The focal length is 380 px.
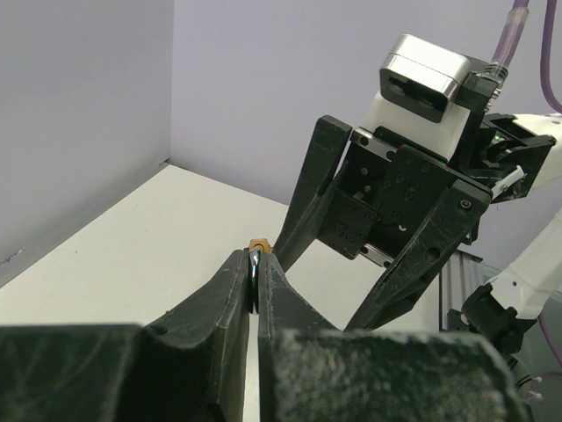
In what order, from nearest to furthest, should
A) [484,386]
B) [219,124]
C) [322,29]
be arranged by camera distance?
[484,386]
[322,29]
[219,124]

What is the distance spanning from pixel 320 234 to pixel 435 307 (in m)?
0.557

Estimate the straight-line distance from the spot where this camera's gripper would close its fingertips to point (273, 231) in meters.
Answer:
0.695

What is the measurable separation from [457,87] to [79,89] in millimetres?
669

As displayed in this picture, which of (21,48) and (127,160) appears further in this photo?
(127,160)

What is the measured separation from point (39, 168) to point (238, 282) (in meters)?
0.678

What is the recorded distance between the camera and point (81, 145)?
0.717 m

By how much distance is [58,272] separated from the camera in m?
0.638

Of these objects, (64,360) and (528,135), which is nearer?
(64,360)

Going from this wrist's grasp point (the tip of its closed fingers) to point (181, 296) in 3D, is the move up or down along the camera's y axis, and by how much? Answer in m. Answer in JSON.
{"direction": "down", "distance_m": 0.129}

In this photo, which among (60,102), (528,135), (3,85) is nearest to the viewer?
(528,135)

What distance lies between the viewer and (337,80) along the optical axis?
0.806 metres

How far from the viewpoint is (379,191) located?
25.4cm

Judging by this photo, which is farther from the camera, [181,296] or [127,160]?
[127,160]

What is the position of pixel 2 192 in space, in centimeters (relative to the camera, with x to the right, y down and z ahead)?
(-44.3, -3.0, 58.7)

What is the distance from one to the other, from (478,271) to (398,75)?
31.19 inches

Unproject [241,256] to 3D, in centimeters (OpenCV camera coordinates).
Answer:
(-1.4, 1.6, 13.4)

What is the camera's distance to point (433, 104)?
208mm

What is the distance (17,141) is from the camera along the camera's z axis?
22.92 inches

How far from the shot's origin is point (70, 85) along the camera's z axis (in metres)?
0.645

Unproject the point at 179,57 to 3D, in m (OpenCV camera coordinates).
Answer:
(-0.242, -0.364, 0.901)

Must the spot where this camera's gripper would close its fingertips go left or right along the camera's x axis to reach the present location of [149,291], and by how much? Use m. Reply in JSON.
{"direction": "left", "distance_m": 0.216}

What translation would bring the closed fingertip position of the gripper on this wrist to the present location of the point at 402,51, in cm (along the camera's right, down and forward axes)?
(7.4, -10.3, 5.7)

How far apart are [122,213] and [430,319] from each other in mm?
653

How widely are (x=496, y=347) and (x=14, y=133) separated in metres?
0.796

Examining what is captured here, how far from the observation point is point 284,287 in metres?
0.102

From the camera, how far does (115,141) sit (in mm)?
812
